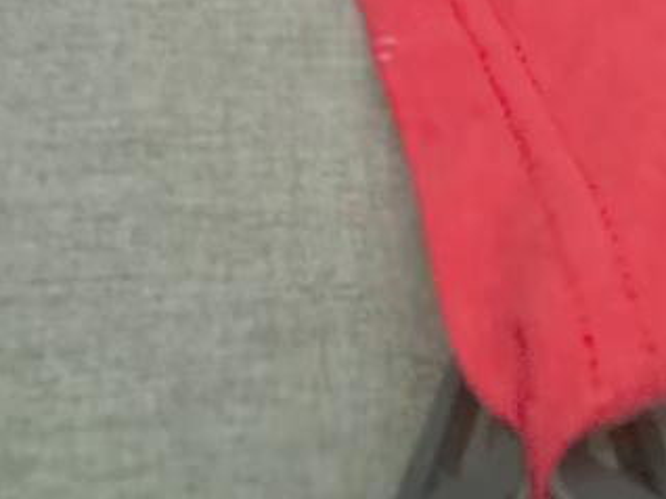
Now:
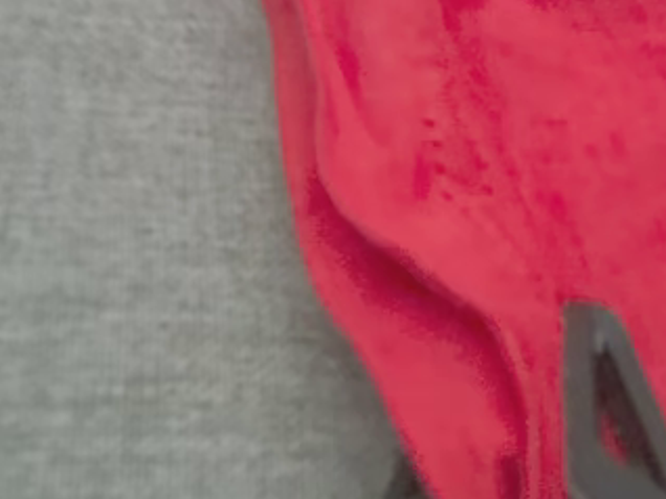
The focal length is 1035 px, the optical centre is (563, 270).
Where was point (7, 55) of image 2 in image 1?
out of view
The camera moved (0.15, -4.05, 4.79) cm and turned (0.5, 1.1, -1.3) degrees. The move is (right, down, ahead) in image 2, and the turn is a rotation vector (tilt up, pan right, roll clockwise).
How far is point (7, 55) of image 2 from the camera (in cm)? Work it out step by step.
In image 1: out of view, so can't triangulate
Estimated depth: about 11.0 cm
